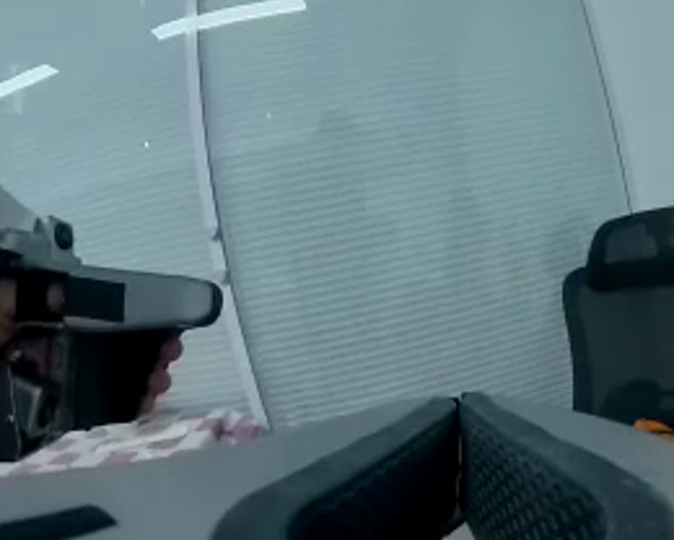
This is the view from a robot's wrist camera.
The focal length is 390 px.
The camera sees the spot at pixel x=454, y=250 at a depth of 97cm.
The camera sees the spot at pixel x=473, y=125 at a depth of 92cm.
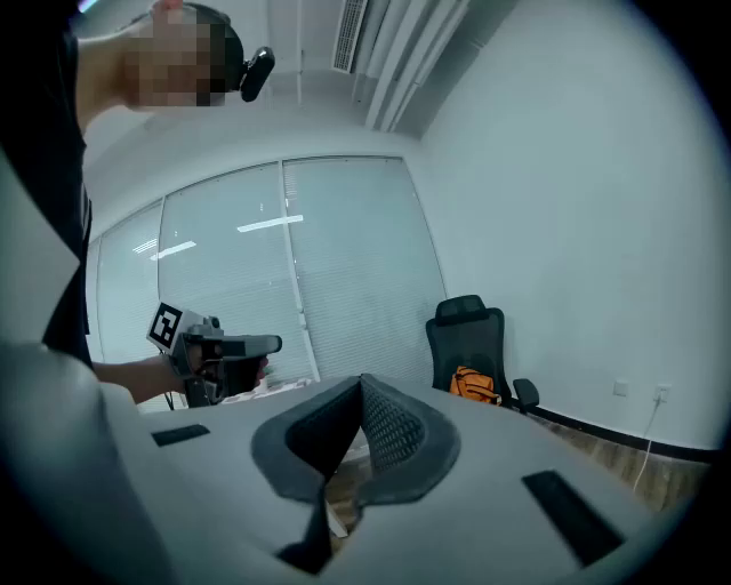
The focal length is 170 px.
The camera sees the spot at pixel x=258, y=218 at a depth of 108cm.
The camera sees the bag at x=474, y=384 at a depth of 74cm.
